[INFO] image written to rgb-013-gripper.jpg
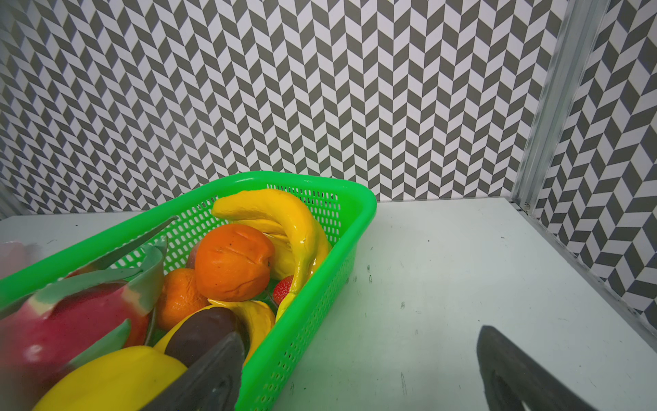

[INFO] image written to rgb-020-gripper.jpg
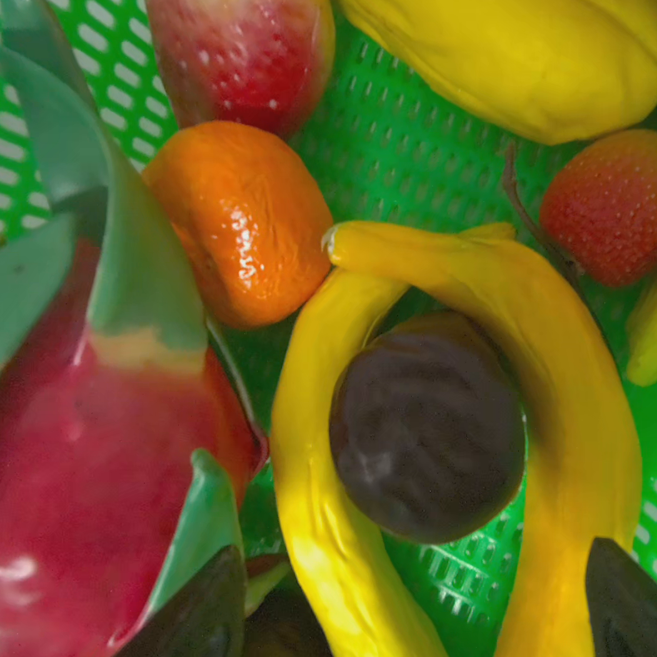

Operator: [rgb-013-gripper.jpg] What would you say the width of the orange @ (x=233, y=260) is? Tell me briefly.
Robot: 71 mm wide.
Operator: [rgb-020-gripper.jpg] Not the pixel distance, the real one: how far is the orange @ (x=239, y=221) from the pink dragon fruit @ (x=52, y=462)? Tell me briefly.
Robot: They're about 71 mm apart.
